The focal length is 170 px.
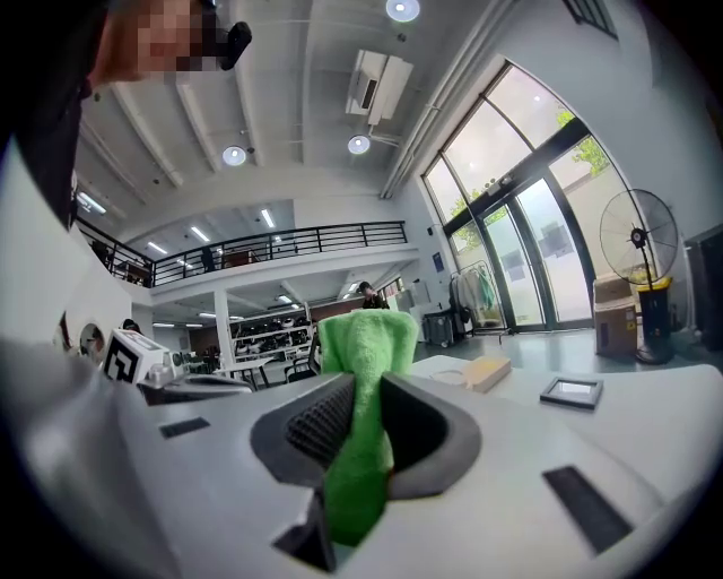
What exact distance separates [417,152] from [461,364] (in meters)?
5.119

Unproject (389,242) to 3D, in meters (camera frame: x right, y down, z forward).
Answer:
(0.630, -1.348, 5.011)

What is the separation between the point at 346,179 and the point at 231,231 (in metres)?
5.138

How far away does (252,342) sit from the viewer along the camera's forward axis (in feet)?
12.120

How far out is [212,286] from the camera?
3.311 meters

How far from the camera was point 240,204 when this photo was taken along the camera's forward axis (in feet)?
13.182

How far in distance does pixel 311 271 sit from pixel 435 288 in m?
3.217

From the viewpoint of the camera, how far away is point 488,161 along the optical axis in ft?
7.971

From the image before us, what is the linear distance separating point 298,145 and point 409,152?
3.209m

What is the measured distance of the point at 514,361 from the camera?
1.747 m

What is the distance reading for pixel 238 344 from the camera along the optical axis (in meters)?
3.592

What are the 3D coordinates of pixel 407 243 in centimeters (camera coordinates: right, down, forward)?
(112.0, -125.4, 474.6)

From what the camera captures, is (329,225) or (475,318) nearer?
(475,318)

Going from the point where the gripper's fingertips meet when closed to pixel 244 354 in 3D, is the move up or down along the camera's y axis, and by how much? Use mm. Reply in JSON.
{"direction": "down", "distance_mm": 1551}

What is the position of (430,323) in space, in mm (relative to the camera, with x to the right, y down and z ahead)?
(1547, 904, 4018)

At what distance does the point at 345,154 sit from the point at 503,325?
20.287 ft

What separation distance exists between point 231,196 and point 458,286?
6.626 metres

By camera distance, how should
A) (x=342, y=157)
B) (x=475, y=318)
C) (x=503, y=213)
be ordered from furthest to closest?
(x=342, y=157) → (x=475, y=318) → (x=503, y=213)

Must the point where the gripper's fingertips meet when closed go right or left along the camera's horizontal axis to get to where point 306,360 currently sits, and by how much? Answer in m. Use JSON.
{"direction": "left", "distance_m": 0.919}

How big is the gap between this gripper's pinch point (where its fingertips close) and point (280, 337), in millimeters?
4559

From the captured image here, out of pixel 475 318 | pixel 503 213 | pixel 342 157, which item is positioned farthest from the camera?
pixel 342 157

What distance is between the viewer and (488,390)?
0.430 meters

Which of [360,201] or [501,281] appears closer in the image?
[501,281]

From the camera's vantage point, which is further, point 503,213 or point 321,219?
point 321,219

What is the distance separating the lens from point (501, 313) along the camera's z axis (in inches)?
113.49

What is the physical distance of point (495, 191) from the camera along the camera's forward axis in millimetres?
2474

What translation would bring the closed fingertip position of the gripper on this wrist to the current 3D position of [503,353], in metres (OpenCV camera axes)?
(2.063, 0.954, 1.997)
